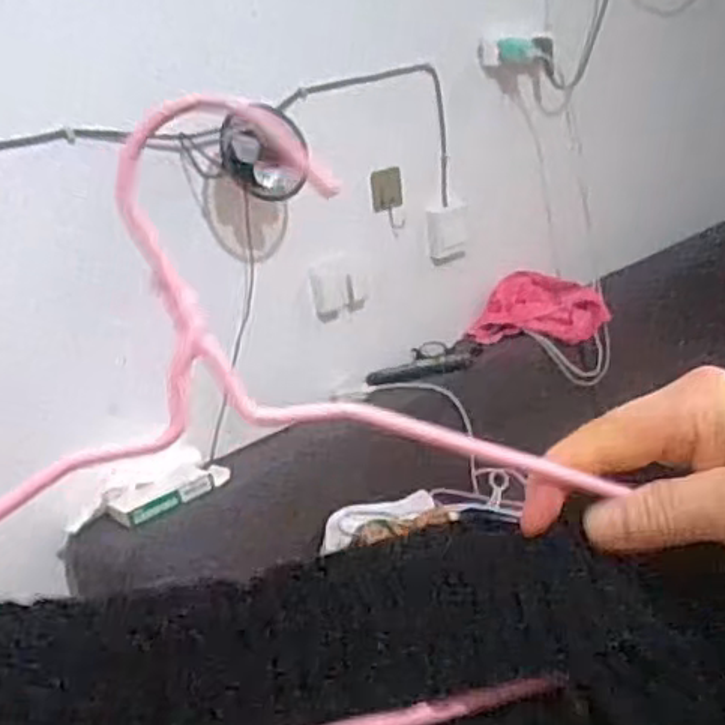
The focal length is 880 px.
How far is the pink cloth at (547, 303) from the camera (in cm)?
176.5
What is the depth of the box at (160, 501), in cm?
122.2
